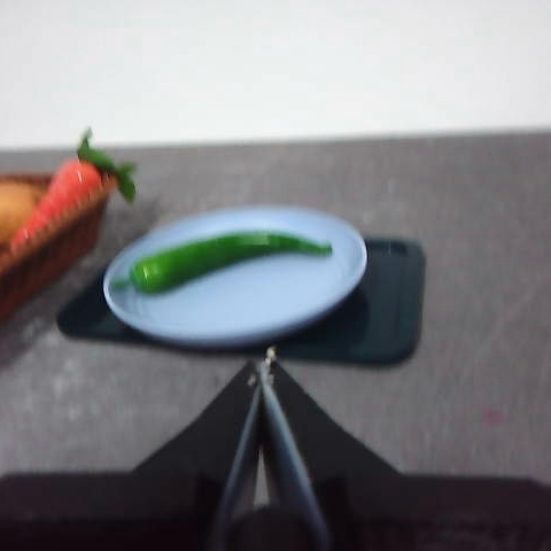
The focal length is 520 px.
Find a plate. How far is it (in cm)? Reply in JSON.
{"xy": [261, 299], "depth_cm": 39.2}
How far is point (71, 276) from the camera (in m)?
0.473
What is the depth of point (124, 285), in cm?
40.1
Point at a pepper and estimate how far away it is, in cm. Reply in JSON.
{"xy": [158, 272], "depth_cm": 40.0}
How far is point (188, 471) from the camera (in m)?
0.078
